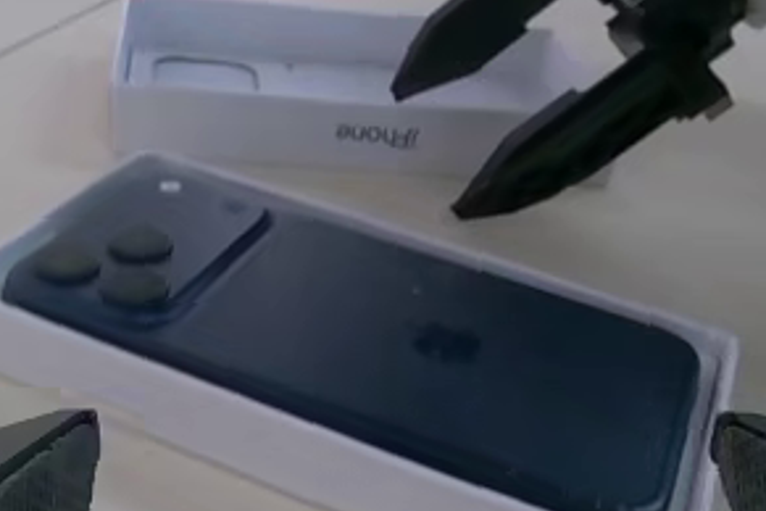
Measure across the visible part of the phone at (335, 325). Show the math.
True size: about 15.4 cm
Edges: (61, 231), (686, 447)
Apparent size = sqrt((686 - 61)^2 + (447 - 231)^2) = 661 px
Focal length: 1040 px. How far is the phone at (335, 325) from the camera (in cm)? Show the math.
Depth = focal length * true size / apparent size = 1040 * 15.4 / 661 = 24.2 cm
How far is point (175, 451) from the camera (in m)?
0.238
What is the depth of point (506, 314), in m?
0.253
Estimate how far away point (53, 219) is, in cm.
26.0
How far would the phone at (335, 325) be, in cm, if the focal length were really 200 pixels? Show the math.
Depth = focal length * true size / apparent size = 200 * 15.4 / 661 = 4.7 cm
